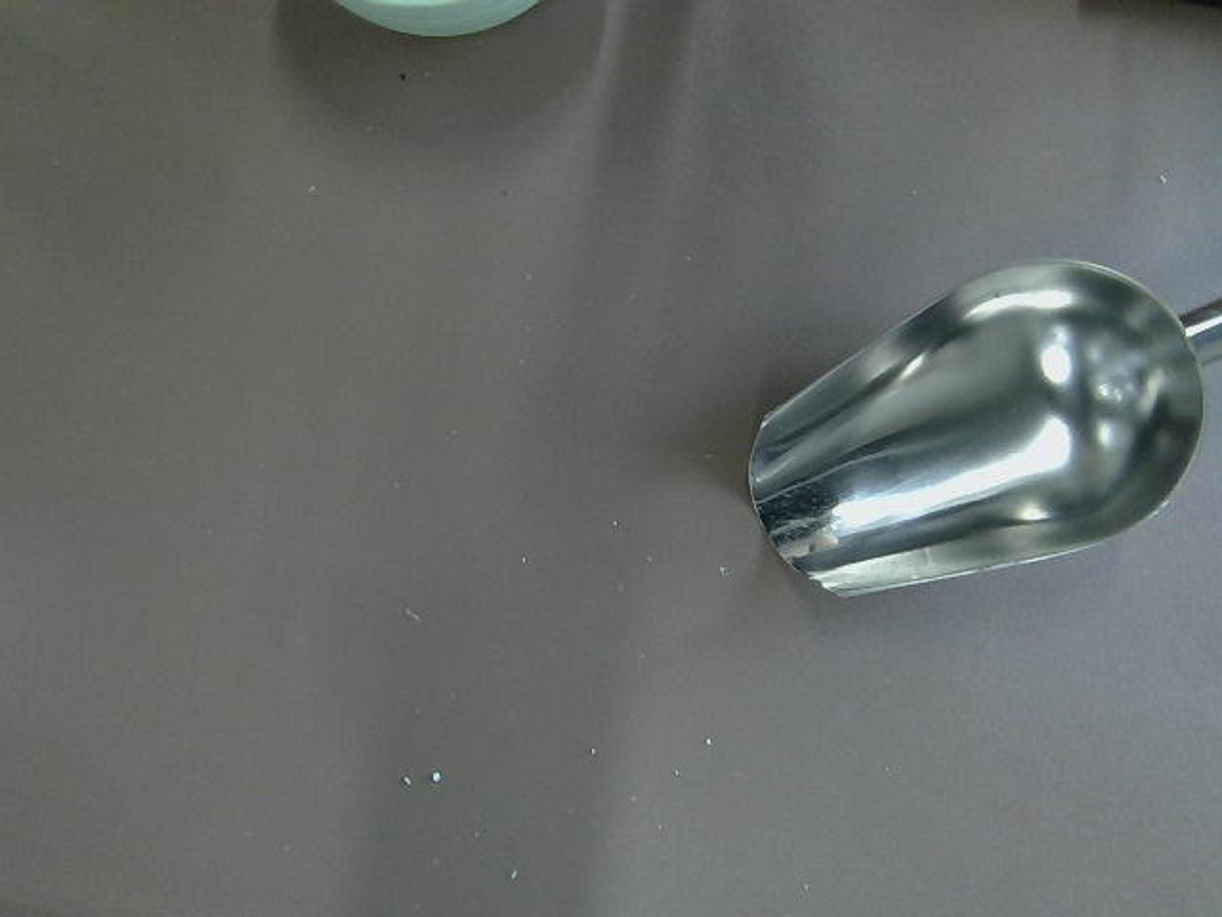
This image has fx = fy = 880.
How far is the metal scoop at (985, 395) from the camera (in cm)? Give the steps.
Real size ≈ 9.8 cm
Endpoints: (964, 284), (1018, 564)
Apparent size = sqrt((1018 - 964)^2 + (564 - 284)^2) = 285 px
Depth = focal length * real size / apparent size = 880 * 9.8 / 285 = 30.3 cm
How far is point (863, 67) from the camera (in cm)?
34.5
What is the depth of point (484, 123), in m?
0.35
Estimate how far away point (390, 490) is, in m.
0.34
